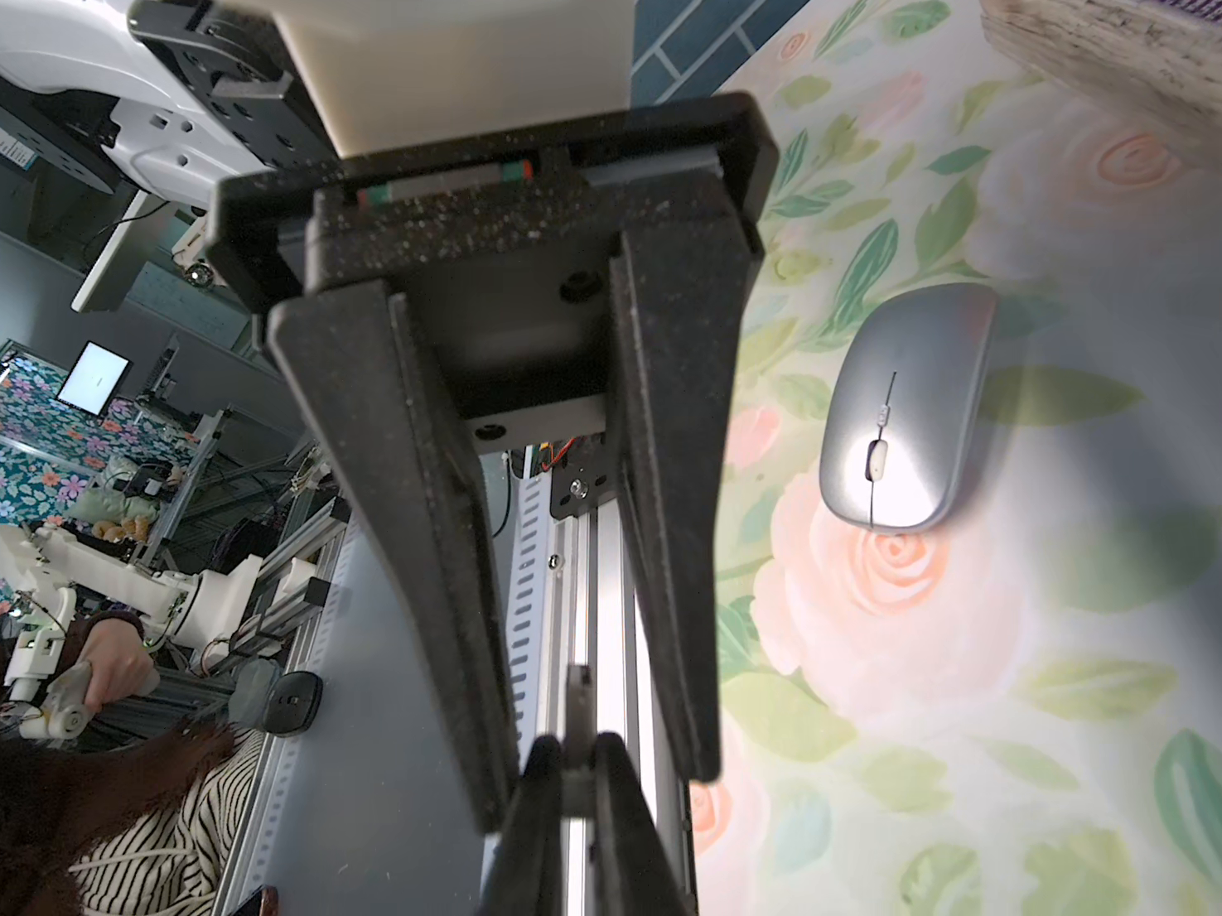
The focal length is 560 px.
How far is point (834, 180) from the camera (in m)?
0.358
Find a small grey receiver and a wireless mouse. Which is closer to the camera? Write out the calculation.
Small grey receiver: at (576, 701), depth: about 9.6 cm
Wireless mouse: at (906, 404), depth: about 23.7 cm
Comparison: 9.6 < 23.7
Closer: small grey receiver
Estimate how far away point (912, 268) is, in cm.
28.8
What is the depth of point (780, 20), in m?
0.515
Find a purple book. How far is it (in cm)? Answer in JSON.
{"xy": [1181, 50], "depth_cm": 21.3}
